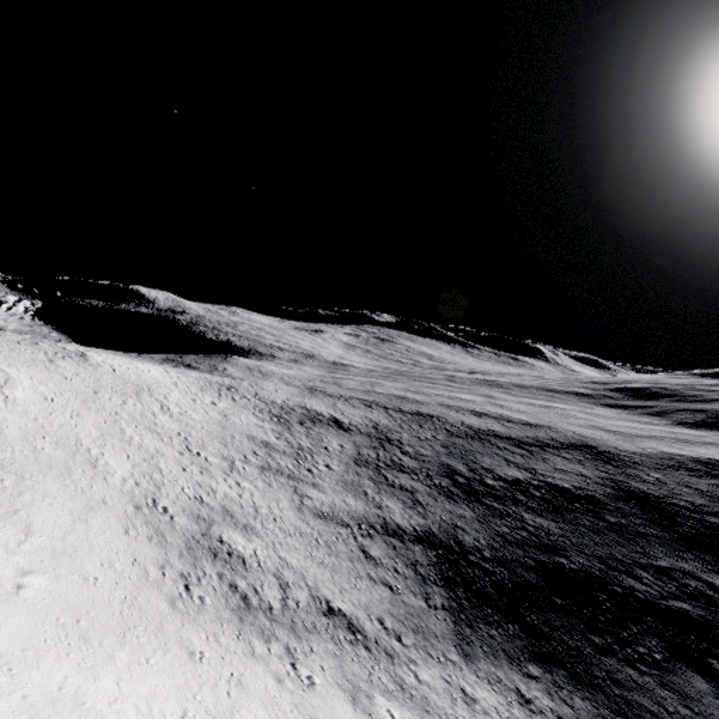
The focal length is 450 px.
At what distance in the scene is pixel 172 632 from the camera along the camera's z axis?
23560 mm

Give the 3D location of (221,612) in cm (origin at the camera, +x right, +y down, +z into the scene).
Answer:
(-811, 1507, 2680)

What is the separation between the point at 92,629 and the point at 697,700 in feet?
113

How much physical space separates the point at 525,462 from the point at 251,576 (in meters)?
46.9

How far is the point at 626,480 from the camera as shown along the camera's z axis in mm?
60539

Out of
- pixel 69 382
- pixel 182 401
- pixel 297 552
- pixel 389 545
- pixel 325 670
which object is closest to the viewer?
pixel 325 670

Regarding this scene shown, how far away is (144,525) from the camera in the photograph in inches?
1230

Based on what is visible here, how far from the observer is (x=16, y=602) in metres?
20.5

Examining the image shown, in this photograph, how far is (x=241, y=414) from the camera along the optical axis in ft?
204

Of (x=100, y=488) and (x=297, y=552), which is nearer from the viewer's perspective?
(x=100, y=488)

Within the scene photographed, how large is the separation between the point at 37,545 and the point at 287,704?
1583cm

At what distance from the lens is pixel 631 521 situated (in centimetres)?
4910

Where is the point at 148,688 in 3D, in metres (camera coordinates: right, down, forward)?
(-8.92, 14.03, 19.28)

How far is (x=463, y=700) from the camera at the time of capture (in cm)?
2616

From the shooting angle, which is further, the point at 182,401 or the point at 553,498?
the point at 182,401

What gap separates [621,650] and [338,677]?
2038 centimetres

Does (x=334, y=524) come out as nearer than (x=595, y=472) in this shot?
Yes

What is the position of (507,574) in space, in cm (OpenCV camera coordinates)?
(1293, 1891, 3904)

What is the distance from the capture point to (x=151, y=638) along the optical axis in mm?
22461

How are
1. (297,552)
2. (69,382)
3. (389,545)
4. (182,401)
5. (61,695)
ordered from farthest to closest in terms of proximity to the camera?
(182,401)
(69,382)
(389,545)
(297,552)
(61,695)

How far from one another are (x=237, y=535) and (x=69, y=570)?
12105mm

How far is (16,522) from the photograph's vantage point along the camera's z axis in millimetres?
25671

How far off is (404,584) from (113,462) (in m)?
25.3
